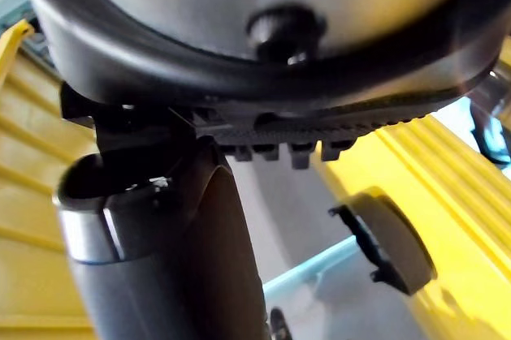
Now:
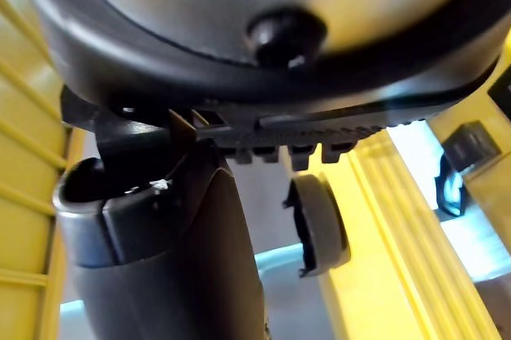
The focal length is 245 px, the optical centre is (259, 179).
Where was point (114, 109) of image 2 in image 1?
on the gripper
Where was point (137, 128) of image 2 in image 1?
moved
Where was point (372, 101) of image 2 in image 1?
on the gripper
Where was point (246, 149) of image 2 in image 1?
on the gripper
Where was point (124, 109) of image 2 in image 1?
on the gripper
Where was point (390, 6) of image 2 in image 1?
moved
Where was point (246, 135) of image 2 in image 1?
on the gripper
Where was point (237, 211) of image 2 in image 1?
on the gripper
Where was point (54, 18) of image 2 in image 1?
on the gripper
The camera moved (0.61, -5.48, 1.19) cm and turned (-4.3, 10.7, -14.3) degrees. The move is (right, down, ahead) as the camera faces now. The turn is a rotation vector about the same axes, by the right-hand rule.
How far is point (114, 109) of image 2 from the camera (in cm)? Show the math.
In image 1: it moves with the camera, so can't triangulate
Depth by eye ≈ 6.7 cm
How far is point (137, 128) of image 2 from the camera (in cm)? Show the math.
In image 1: it moved, so can't triangulate
Depth by eye ≈ 6.5 cm
